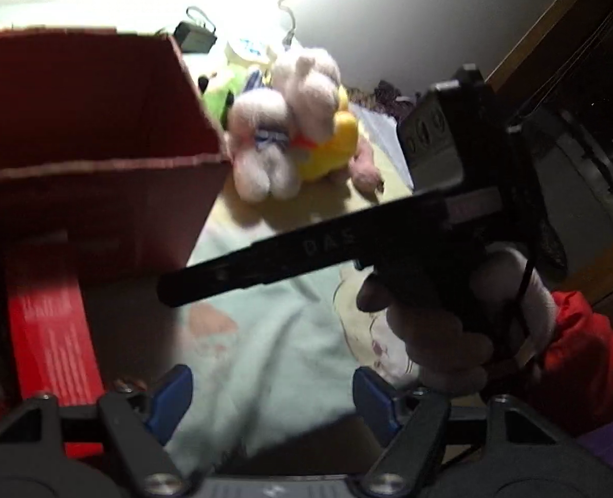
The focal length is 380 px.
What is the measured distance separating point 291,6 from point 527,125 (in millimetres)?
1430

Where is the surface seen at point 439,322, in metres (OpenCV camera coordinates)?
(0.074, 0.040, 0.200)

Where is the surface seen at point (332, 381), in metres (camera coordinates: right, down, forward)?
(0.026, 0.122, 0.339)

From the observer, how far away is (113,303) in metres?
0.28

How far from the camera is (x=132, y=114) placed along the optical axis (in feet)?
1.19

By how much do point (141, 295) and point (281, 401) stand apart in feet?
0.49

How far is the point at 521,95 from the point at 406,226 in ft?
5.57

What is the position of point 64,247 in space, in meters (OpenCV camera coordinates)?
(-0.153, -0.003, 0.208)

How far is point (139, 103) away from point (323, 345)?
0.31 m

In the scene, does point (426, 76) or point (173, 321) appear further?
point (426, 76)

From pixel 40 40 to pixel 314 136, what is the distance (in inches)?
11.50

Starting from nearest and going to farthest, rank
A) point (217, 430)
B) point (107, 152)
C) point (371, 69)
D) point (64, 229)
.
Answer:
1. point (64, 229)
2. point (217, 430)
3. point (107, 152)
4. point (371, 69)

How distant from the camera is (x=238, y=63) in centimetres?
59.6

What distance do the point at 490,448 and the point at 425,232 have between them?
0.11m

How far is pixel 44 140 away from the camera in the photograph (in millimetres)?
322

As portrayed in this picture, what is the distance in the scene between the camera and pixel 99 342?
0.26m

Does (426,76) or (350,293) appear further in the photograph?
(426,76)

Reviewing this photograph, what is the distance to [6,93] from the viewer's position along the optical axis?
25.5 centimetres

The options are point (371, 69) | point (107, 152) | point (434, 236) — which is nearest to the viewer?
point (434, 236)

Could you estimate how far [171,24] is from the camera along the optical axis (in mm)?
622

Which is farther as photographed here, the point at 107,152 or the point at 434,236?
the point at 107,152

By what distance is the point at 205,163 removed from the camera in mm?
226

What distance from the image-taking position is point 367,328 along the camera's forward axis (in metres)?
0.40
